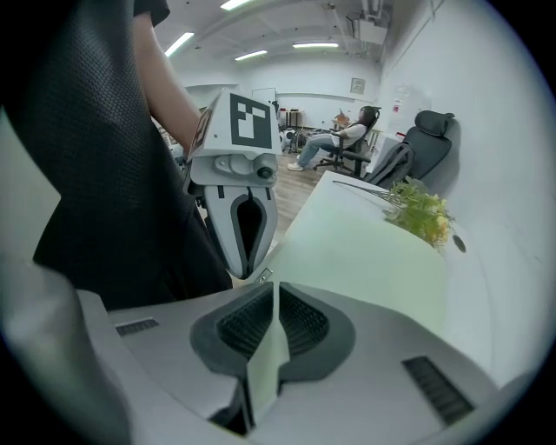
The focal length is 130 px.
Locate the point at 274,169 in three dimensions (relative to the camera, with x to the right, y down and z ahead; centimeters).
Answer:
(-0.5, -5.8, 14.4)

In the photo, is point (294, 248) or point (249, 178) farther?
point (294, 248)

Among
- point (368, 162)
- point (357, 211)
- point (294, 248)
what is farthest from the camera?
point (368, 162)

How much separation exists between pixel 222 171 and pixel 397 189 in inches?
15.20

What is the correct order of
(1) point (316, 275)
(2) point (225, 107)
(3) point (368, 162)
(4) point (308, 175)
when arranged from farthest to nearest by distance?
(4) point (308, 175)
(3) point (368, 162)
(1) point (316, 275)
(2) point (225, 107)

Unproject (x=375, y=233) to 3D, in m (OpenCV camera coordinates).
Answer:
(0.203, 0.029, 0.238)

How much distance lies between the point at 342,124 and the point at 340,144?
107.1cm

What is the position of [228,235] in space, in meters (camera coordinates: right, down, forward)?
(-0.052, 0.016, 0.130)

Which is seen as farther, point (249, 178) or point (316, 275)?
point (316, 275)

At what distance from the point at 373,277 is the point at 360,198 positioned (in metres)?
0.220

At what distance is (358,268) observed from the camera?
190 mm

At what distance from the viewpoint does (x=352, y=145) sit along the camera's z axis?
58.98 inches

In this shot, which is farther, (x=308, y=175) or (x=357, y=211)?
(x=308, y=175)

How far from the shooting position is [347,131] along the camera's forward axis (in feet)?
4.522

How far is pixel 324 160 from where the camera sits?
2.120m

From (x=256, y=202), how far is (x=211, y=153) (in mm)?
74

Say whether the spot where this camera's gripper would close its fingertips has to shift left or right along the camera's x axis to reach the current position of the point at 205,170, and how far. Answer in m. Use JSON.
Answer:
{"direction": "left", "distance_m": 0.066}

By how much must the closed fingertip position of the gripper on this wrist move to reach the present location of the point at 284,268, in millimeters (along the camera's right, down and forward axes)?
(15, 24, 90)

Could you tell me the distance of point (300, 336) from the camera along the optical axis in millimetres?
68

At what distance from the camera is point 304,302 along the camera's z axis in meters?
0.074

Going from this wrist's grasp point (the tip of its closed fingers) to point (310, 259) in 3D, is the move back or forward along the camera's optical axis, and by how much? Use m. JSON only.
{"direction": "forward", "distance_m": 0.101}

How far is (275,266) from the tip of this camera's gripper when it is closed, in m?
0.097

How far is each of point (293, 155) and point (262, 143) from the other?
273.3 centimetres

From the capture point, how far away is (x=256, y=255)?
147 mm

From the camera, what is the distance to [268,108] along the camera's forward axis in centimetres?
12.1

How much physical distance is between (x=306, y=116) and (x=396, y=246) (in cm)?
572.0

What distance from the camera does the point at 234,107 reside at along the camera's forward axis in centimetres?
9.7
